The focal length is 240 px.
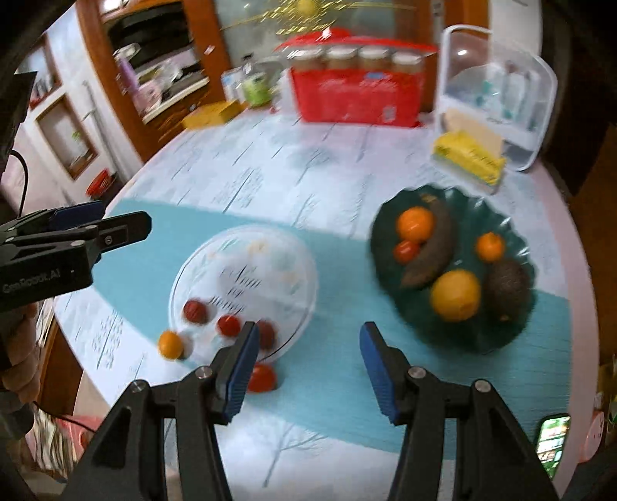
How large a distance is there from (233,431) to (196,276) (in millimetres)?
204

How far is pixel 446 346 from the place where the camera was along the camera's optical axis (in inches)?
7.28

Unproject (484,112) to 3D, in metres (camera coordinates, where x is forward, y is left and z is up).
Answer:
(0.281, -0.334, 0.291)

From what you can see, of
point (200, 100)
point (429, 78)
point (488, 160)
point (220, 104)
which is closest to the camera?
point (488, 160)

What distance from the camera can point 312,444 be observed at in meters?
0.18

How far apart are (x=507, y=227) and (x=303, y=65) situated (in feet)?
1.54

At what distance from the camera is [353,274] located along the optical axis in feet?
0.88

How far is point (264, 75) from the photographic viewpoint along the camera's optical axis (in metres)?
0.51

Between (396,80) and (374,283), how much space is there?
0.41 m

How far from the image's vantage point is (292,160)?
0.41 metres

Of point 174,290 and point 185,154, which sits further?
point 185,154

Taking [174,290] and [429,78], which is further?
[429,78]

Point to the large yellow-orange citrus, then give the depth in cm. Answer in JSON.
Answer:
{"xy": [455, 295], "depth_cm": 19.0}

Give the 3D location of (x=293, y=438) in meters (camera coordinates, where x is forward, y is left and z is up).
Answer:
(0.182, 0.015, -0.166)

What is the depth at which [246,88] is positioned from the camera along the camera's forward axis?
1.732 ft

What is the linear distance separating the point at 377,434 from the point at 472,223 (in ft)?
0.97

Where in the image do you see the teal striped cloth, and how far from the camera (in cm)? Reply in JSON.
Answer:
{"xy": [339, 370], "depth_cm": 21.4}

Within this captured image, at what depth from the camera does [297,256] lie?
0.29m

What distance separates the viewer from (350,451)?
168 millimetres
